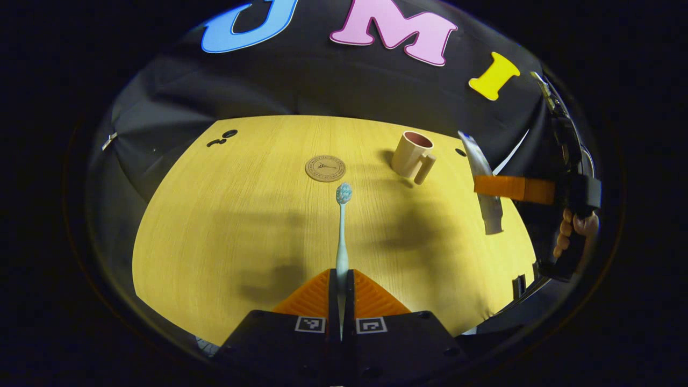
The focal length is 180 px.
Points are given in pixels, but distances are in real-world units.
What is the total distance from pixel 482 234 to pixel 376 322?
42.2 centimetres

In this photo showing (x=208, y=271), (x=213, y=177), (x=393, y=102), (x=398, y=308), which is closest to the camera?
(x=398, y=308)

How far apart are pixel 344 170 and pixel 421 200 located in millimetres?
192

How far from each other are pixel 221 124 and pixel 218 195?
41.4 cm

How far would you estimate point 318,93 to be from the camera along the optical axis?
1.535 feet

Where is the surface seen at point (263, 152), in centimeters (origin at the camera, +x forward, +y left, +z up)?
(39.6, 20.8, 13.2)

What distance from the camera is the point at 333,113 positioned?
553mm

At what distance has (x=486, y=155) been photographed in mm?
687

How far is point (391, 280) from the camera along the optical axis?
0.24m

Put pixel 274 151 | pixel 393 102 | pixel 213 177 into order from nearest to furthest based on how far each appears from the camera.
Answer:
pixel 213 177 → pixel 274 151 → pixel 393 102

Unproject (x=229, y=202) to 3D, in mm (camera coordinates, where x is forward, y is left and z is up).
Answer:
(284, 224, -10)

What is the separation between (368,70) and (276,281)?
2.075 ft

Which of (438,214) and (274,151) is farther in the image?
(274,151)

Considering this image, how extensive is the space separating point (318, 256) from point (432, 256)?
20.5cm

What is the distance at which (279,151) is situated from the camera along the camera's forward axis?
40.8 centimetres

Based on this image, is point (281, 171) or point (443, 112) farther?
point (443, 112)

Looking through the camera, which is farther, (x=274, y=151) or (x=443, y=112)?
(x=443, y=112)

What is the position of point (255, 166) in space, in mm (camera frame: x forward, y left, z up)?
(359, 208, 83)

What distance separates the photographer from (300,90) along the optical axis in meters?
0.45

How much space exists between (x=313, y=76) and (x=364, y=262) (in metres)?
0.57

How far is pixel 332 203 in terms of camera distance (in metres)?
0.33

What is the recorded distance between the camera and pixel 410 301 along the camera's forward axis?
21.4 centimetres

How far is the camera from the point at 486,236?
317 millimetres
